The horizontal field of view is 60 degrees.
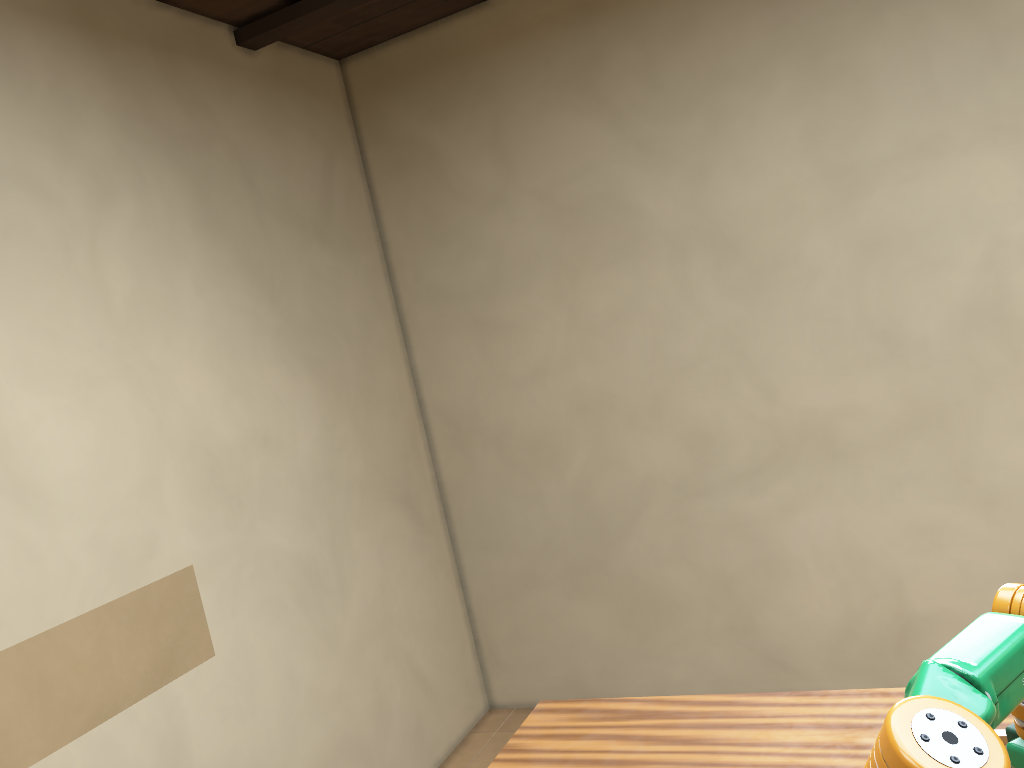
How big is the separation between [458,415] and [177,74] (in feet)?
5.381

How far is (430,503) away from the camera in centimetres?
369.5

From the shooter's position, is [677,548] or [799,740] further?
[677,548]

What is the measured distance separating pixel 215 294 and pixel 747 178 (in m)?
1.826

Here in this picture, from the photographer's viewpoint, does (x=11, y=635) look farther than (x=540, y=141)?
No

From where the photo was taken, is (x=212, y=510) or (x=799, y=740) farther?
(x=212, y=510)

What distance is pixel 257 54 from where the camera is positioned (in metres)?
3.187

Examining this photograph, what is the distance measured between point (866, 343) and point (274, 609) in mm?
2126

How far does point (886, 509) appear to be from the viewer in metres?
3.081

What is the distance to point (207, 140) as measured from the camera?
112.88 inches

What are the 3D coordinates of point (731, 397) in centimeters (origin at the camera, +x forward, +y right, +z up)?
(323.7, 79.6, -4.9)

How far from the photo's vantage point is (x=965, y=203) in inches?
112.44

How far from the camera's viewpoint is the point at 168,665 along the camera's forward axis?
2.359 m

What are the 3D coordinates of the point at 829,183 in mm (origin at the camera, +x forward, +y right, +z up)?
(3006, 1069, 675)

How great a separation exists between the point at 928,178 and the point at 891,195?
11.9 cm

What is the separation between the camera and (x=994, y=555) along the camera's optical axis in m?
2.968

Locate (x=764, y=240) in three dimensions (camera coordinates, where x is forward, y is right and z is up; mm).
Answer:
(3114, 881, 501)

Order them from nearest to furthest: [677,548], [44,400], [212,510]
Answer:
[44,400], [212,510], [677,548]

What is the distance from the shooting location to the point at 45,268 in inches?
88.18

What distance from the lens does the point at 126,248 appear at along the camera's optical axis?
248.6 centimetres

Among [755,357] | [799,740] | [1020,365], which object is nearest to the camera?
[799,740]

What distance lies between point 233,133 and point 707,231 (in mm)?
1668

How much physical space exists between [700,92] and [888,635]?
2.018 m
